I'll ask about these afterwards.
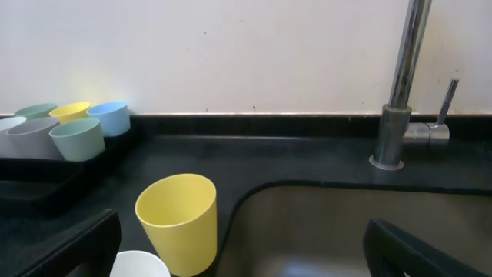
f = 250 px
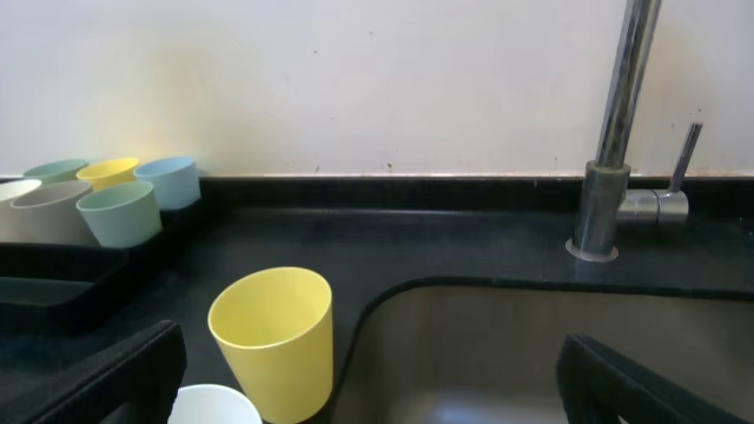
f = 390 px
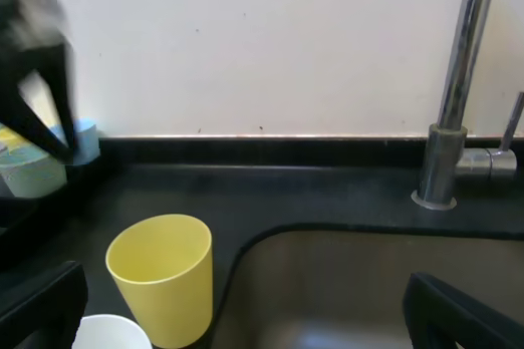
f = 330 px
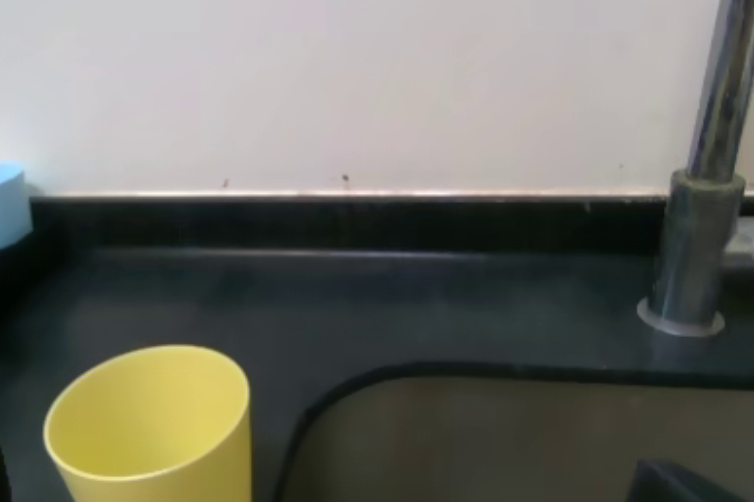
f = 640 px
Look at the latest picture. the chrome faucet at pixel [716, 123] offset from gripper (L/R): 20.8 cm right
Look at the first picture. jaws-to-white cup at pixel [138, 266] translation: 8.1 cm left, then 9.8 cm down, then 4.6 cm forward
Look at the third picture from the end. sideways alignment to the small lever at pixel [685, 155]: 26.9 cm right
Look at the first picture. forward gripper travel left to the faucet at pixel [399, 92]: 26.8 cm
